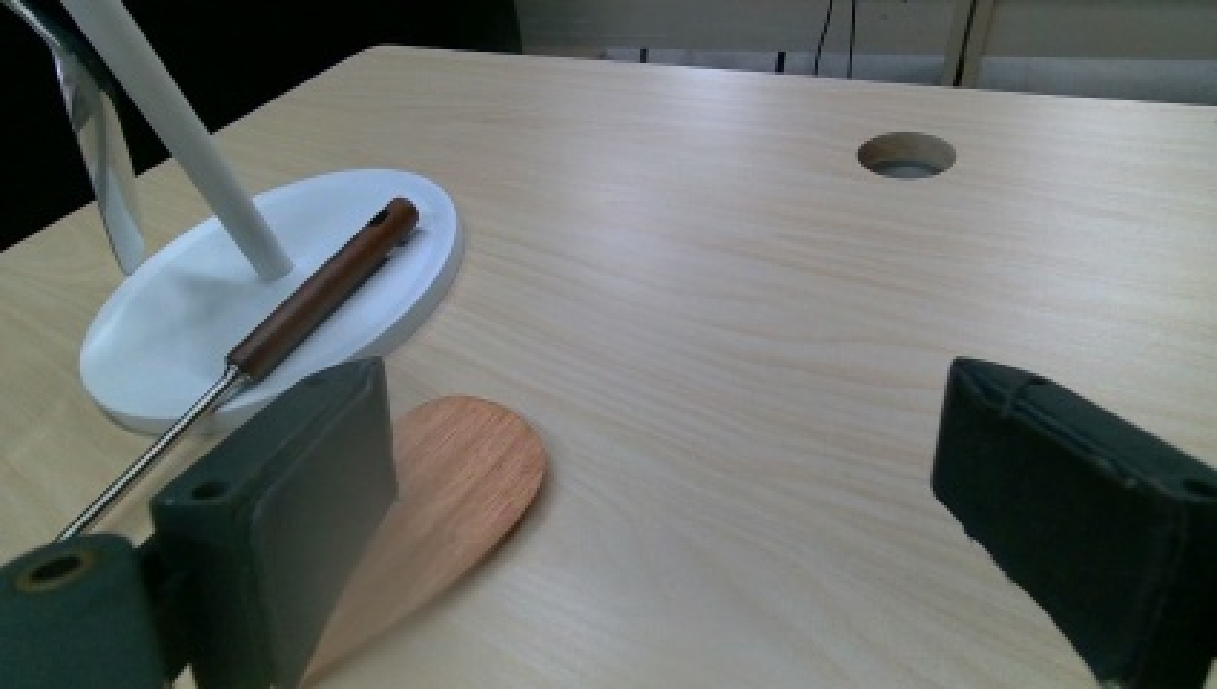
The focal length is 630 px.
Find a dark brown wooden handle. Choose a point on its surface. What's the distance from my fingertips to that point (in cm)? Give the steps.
Where the fingertips would meet: at (656, 379), depth ≈ 11.2 cm
Dark brown wooden handle: at (351, 265), depth ≈ 31.3 cm
Ahead = object depth − fingertip depth = 31.3 − 11.2 = 20.1 cm
Right of the fingertips ≈ -13.8 cm
Down from the fingertips ≈ -4.6 cm
Total distance = √(ahead² + right² + down²) = √(20.1² + (-13.8)² + (-4.6)²) = 24.8 cm
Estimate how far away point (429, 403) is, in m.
0.259
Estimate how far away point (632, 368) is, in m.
0.264
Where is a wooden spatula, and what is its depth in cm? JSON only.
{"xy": [466, 446], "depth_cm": 24.0}
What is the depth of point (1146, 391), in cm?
21.4
